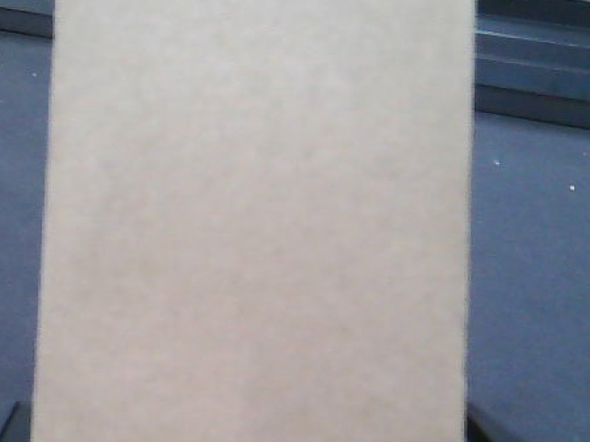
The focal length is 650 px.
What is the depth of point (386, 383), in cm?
8.1
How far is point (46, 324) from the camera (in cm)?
8.3
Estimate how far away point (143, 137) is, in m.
0.082
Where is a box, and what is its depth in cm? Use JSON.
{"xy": [249, 234], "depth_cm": 8.1}
